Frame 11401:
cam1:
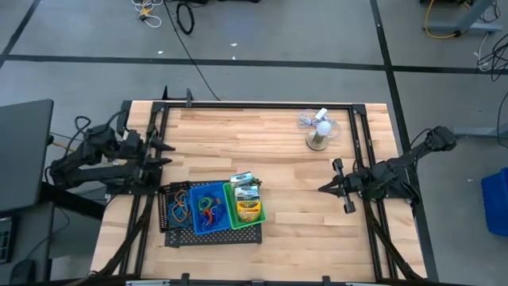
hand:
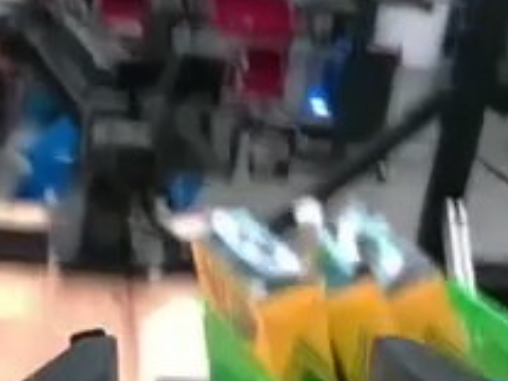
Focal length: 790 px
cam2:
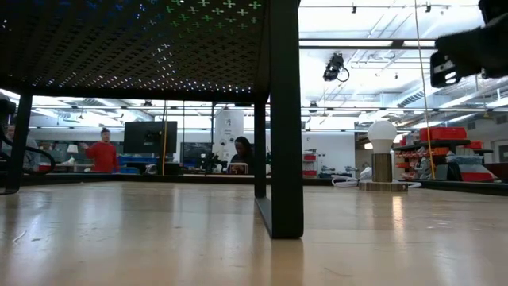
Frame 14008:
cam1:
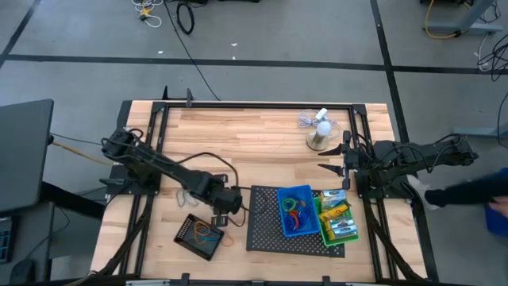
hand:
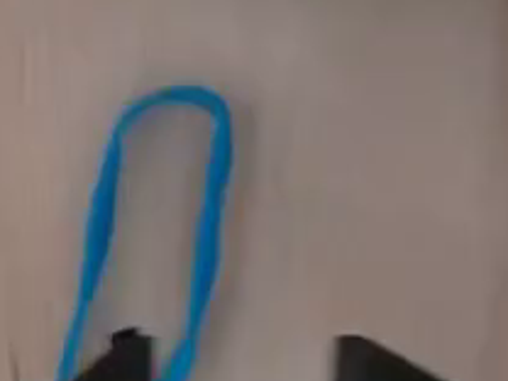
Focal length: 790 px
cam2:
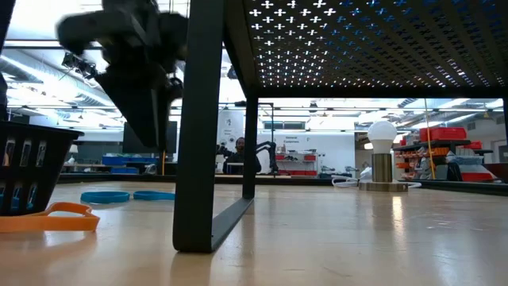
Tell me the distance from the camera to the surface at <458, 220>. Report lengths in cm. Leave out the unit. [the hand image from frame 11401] 86.6
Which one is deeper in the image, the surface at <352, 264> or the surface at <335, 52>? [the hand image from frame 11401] surface at <335, 52>
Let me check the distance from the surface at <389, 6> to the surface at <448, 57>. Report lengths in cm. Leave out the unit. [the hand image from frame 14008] 1.5
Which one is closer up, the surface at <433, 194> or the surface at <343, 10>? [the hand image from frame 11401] surface at <433, 194>
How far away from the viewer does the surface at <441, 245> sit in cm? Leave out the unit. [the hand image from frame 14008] 16.5
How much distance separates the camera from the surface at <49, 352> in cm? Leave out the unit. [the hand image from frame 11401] 67.1
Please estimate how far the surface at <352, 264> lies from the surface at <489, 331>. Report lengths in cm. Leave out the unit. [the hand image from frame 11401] 11.3
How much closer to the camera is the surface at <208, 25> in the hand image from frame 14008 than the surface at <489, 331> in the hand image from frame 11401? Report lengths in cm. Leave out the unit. 24.8
